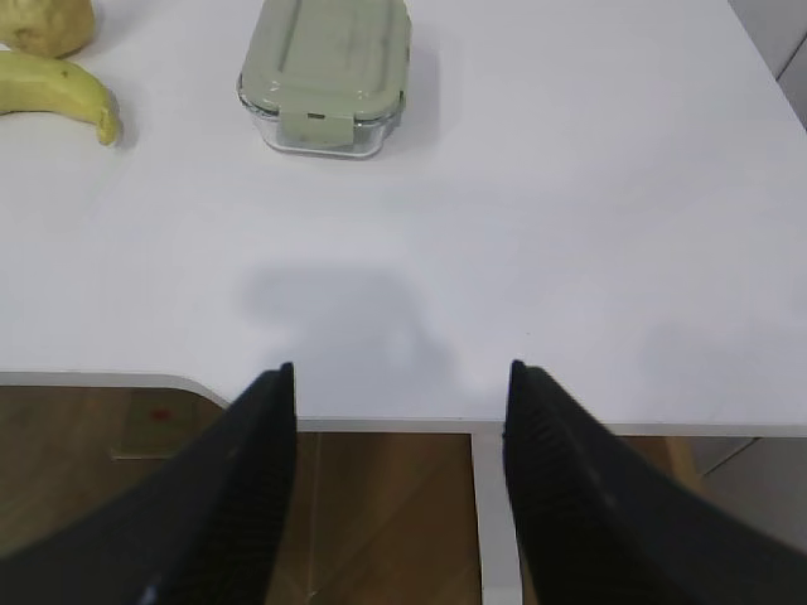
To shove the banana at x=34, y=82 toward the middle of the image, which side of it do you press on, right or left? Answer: left
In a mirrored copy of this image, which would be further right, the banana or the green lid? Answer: the banana
